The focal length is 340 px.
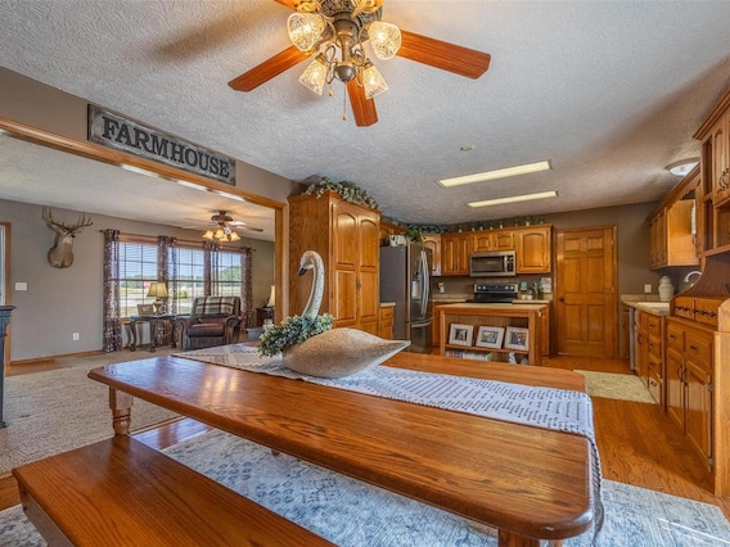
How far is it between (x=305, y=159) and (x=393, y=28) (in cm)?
196

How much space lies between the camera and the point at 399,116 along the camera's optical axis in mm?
2324

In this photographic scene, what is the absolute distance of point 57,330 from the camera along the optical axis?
5.20 meters

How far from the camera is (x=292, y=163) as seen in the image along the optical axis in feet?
10.5

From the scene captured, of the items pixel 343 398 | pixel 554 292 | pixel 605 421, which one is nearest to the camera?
pixel 343 398

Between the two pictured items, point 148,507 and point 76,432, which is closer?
point 148,507

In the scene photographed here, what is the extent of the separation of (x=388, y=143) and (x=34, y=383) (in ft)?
14.8

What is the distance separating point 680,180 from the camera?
349 centimetres

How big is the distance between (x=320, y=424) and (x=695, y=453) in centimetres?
256

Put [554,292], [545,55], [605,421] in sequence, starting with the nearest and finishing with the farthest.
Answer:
[545,55], [605,421], [554,292]

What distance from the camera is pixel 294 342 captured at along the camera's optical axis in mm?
1300

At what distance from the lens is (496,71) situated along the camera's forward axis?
6.01 feet

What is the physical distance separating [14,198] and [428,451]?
21.0 ft

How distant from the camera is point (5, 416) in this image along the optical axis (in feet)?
9.40

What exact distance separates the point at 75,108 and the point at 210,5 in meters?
1.30

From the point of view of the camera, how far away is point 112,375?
1.34 m

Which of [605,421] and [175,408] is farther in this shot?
[605,421]

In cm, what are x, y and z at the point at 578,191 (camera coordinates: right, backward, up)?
(261, -410, 99)

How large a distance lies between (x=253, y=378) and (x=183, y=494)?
0.39 metres

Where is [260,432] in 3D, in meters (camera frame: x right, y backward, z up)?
(-0.24, -0.79, -0.36)

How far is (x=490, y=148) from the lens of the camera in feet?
9.30

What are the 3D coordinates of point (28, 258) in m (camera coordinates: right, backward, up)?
(-4.70, -4.96, 0.21)

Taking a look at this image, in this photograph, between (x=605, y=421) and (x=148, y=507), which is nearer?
(x=148, y=507)
